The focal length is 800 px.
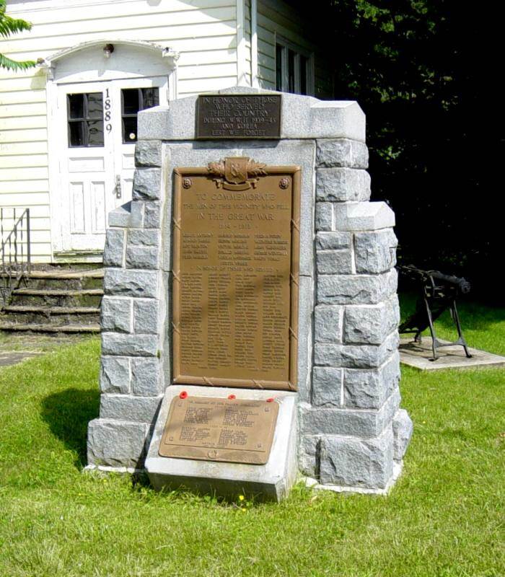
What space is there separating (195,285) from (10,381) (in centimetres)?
336

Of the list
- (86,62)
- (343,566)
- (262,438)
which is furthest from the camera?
(86,62)

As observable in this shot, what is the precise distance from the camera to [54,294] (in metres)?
10.6

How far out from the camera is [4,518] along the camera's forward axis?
14.6 feet

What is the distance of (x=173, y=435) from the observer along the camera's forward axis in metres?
4.90

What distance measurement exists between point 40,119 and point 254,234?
7.50m

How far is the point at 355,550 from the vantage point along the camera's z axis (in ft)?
13.3

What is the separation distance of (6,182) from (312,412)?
27.0ft

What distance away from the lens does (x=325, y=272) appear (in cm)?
487

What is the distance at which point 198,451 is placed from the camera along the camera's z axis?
480 centimetres

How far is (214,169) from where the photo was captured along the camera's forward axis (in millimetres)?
5012

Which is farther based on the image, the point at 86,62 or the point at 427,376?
the point at 86,62

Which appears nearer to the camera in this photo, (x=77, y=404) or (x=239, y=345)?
(x=239, y=345)

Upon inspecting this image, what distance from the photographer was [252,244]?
497 cm

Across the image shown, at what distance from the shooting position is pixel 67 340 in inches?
388

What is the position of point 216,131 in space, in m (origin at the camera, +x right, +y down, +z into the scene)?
(-0.22, -0.98, 5.00)

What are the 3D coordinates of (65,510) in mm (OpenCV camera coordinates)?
(-1067, 1264, 4582)

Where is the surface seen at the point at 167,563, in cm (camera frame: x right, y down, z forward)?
(-42, 134, 392)

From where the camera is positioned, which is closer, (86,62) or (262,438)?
(262,438)

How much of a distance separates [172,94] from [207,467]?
7193 mm

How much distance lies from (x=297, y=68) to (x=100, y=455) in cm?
917

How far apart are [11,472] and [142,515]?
1.25 metres

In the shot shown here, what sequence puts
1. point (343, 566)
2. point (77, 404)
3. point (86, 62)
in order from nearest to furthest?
point (343, 566) < point (77, 404) < point (86, 62)
